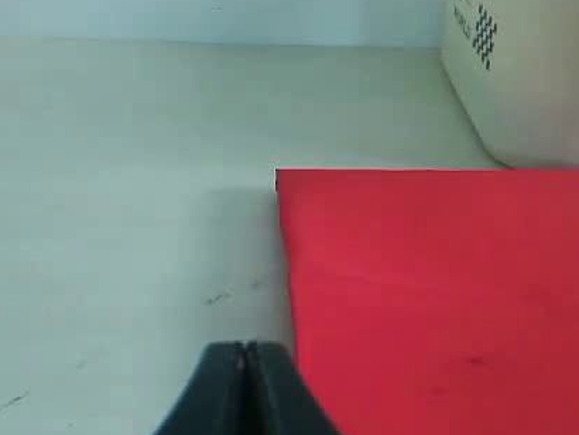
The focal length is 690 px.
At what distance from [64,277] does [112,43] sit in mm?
337

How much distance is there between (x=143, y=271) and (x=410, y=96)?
0.308 m

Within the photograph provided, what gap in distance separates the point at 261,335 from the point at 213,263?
0.206 ft

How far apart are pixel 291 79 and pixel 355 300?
0.299 m

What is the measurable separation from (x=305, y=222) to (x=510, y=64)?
189 millimetres

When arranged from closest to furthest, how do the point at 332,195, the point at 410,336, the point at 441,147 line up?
1. the point at 410,336
2. the point at 332,195
3. the point at 441,147

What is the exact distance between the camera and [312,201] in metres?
0.430

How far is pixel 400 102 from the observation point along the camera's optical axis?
0.590 meters

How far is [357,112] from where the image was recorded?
1.876ft

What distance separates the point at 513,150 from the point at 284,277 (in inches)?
8.30

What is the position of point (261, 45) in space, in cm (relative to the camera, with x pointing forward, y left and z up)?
(67.1, 2.7, 16.6)

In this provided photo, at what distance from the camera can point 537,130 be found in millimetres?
482

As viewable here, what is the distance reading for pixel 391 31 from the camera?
67.4 cm

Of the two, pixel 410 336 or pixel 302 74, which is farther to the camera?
pixel 302 74

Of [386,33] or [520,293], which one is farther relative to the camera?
[386,33]

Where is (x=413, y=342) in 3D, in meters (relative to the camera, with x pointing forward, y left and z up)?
(0.348, -0.060, -0.061)

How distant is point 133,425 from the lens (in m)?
0.313

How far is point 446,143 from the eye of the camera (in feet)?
1.772

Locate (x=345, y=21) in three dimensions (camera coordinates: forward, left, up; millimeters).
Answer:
(665, -53, 186)

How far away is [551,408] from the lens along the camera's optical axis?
32.4cm

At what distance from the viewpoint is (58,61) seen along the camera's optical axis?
0.611 metres

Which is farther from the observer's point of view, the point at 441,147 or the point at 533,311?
the point at 441,147

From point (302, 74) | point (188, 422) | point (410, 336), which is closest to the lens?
point (188, 422)
